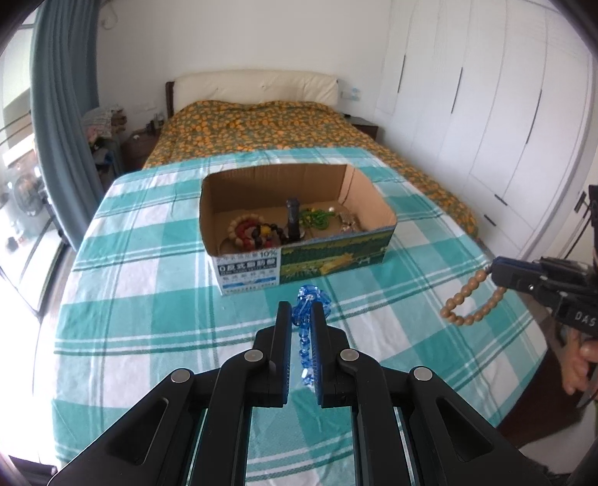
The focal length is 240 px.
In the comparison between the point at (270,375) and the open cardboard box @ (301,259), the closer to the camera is the point at (270,375).
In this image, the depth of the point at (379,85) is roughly eight feet.
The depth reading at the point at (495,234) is five feet.
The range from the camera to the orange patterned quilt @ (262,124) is six feet.
